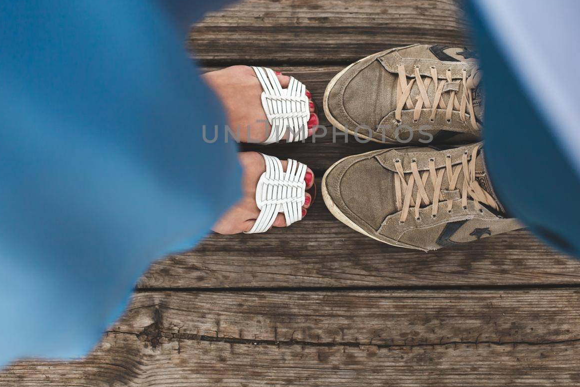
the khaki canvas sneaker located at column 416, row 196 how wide It's about 10.8 centimeters across.
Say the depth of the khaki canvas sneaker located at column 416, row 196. Depth: 56.2 centimeters.
